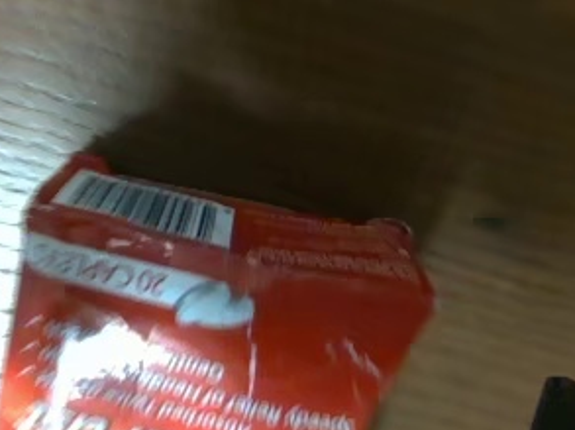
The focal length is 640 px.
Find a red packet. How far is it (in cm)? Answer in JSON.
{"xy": [224, 313], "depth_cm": 10.3}
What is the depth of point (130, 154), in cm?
13.4
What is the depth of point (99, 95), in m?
0.131
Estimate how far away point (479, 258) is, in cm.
13.5
